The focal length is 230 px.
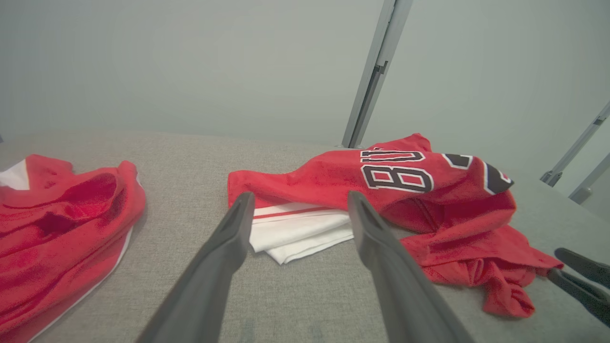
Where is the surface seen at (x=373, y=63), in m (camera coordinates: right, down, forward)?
(0.181, -0.317, 0.615)

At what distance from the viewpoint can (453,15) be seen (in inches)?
22.60

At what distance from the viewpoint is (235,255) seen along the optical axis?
82 millimetres

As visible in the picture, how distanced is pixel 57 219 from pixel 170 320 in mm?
166

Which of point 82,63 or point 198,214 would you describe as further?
point 82,63

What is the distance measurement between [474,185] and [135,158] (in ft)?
1.208

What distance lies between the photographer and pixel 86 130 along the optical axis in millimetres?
330

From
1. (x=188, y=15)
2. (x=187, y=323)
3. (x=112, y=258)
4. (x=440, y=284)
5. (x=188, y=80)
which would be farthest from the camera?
(x=188, y=80)

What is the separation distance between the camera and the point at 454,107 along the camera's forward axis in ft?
2.380

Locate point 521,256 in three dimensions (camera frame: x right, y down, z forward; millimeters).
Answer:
(201, 69, 209)

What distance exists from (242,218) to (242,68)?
0.553 metres

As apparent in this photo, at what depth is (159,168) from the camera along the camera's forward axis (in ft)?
0.900

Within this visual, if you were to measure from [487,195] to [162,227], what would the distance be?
0.938ft

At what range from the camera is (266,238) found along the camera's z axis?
202 millimetres

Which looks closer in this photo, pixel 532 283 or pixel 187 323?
pixel 187 323

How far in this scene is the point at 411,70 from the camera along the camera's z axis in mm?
644

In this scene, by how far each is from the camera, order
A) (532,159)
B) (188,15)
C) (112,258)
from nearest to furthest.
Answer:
(112,258)
(188,15)
(532,159)

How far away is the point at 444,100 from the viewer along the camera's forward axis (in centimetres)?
70.8

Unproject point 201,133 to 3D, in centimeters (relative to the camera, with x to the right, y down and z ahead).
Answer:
(-27.4, -13.0, 61.5)

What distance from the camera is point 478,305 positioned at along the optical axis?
20.0cm

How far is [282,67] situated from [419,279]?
0.596m

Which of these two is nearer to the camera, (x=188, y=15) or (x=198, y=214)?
(x=198, y=214)

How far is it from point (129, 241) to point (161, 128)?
0.488 m
